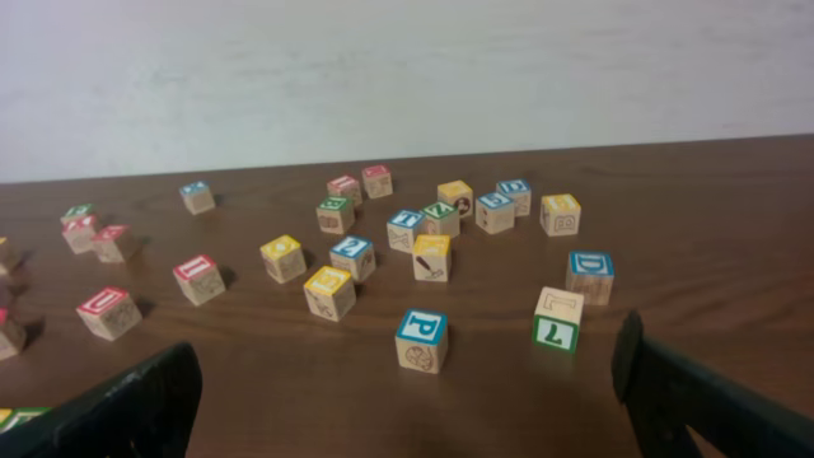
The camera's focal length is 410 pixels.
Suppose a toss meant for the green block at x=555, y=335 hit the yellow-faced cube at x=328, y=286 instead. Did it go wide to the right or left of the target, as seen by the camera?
Left
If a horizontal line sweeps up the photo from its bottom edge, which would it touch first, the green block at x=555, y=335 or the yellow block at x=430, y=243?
The green block
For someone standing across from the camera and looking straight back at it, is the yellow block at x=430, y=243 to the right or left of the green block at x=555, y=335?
Right
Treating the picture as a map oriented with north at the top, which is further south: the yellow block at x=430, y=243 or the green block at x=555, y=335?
The green block
